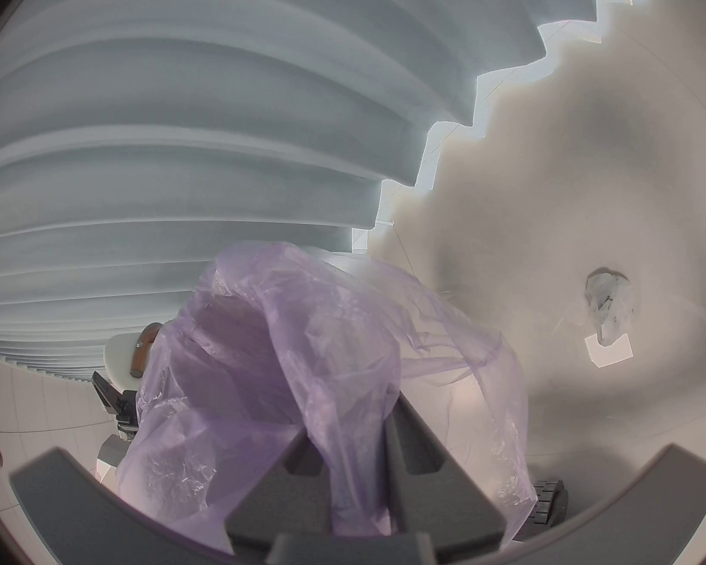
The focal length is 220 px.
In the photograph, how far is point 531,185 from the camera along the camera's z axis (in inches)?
13.08

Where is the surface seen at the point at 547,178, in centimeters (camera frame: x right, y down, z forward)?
(36.6, -19.7, 30.3)

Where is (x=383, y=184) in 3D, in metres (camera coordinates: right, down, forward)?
(0.092, -0.305, 0.648)

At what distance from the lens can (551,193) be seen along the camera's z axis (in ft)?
0.996

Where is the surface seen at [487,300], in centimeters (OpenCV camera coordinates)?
(29.7, 4.1, 44.0)

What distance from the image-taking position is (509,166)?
36.3 centimetres

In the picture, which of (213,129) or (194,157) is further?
(194,157)

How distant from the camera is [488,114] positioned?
14.76 inches

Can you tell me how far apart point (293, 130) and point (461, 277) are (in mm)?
470

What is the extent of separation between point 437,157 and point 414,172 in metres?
0.081

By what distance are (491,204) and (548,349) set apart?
32.3cm

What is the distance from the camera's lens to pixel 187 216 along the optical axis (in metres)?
0.406

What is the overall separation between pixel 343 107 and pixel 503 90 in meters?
0.367

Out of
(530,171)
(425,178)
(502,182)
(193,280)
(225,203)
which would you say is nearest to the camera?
(530,171)

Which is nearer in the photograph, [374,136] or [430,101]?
[430,101]

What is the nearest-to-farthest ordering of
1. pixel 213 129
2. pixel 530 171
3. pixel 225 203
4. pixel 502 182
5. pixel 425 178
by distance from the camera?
pixel 213 129
pixel 530 171
pixel 502 182
pixel 225 203
pixel 425 178

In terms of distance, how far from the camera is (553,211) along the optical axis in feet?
0.999

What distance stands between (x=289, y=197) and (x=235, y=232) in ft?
0.678

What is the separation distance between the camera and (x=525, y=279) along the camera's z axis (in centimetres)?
36.6

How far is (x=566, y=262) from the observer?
0.297 m

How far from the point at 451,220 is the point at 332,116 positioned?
355mm

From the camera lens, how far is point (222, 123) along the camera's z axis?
0.271 metres

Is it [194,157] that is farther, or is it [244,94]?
[194,157]
